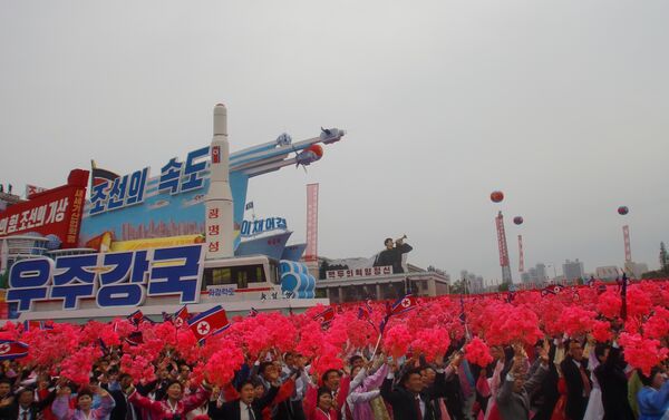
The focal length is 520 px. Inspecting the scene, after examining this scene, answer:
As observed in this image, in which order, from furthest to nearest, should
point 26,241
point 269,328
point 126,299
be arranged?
point 26,241
point 126,299
point 269,328

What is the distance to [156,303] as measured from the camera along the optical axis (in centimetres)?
2595

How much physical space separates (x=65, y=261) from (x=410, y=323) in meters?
24.4

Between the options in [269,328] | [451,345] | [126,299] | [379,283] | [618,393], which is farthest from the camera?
[379,283]

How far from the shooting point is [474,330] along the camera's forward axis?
10.4 meters

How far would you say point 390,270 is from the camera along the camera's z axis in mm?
48125

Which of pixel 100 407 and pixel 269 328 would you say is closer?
pixel 100 407

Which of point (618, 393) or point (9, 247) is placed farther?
point (9, 247)

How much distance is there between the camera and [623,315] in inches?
265

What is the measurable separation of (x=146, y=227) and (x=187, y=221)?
4000 millimetres

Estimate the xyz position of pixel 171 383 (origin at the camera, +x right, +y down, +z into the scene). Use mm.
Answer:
(-1871, 1992, 5941)

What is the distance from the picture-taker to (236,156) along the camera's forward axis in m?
41.2

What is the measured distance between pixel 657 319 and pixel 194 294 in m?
21.8

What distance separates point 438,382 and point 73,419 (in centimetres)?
453

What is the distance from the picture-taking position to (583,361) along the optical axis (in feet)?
22.0

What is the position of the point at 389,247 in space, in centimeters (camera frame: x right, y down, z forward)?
(517, 355, 4862)

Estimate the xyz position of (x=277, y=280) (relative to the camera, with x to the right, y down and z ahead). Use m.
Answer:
(-2.98, 3.65, 26.94)

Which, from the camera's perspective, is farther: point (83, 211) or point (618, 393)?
point (83, 211)

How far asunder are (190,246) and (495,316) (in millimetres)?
20298

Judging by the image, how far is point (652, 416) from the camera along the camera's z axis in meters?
4.84

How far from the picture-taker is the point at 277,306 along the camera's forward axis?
2470cm

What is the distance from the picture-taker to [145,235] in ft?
138

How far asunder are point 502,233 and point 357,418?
47.6 metres
